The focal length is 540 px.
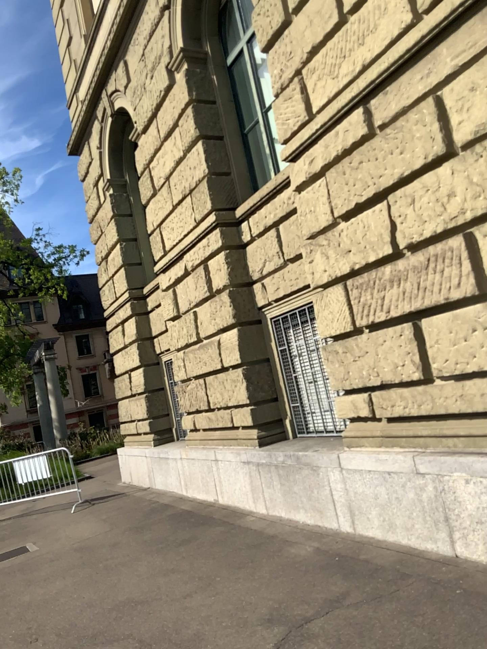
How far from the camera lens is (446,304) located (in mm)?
3809

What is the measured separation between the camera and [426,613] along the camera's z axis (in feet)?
10.2

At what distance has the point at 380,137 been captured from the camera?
4.26 meters

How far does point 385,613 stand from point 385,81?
149 inches

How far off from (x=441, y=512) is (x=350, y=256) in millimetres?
2157

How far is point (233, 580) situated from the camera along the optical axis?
430cm

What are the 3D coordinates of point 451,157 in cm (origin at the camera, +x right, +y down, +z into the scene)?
(144, -110, 369)

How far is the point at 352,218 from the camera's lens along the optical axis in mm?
4621

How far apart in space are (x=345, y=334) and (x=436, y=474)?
1432mm

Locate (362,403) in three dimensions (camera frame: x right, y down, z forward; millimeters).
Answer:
(1053, 749, 4695)

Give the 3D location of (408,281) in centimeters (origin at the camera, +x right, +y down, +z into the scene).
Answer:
(127, -28, 410)

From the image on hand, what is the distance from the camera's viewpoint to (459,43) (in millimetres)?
3568

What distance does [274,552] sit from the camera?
466 cm

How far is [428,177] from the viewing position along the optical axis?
3863 millimetres

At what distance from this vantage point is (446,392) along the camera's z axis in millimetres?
3918
